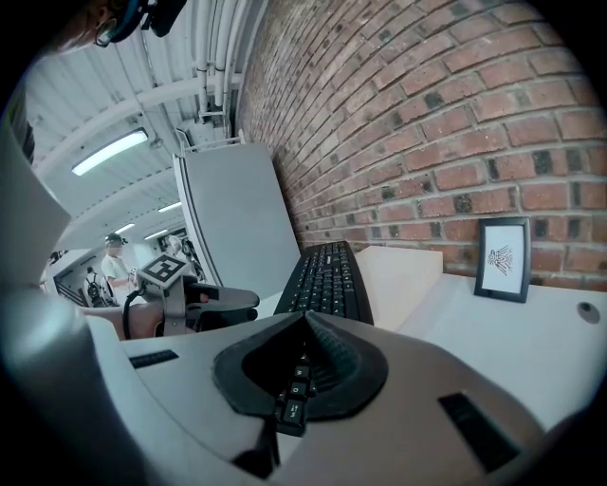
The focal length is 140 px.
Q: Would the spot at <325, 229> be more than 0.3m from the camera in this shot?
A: Yes.
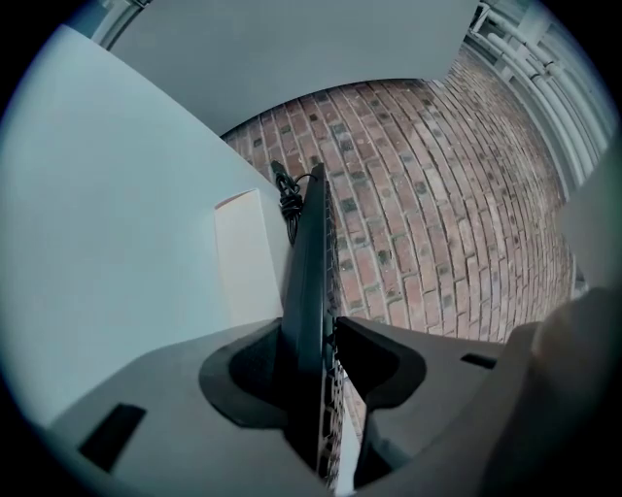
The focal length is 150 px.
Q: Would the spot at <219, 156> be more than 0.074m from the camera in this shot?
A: Yes.
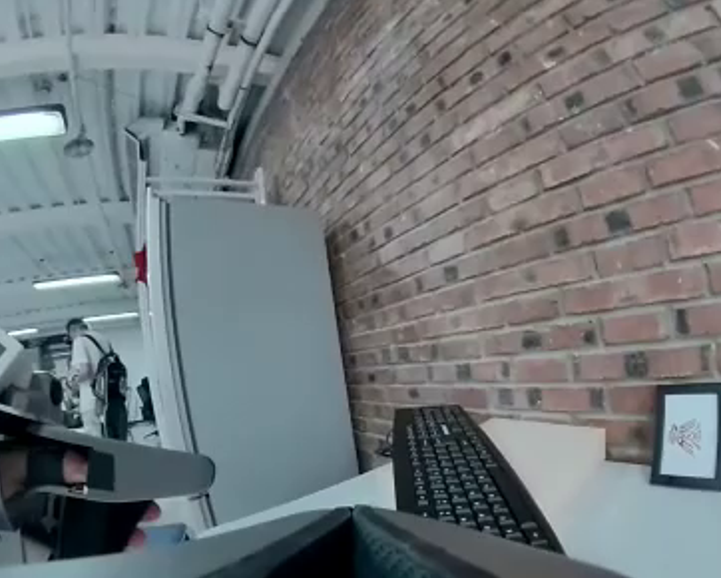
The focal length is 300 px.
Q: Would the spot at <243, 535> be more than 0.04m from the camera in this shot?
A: Yes.
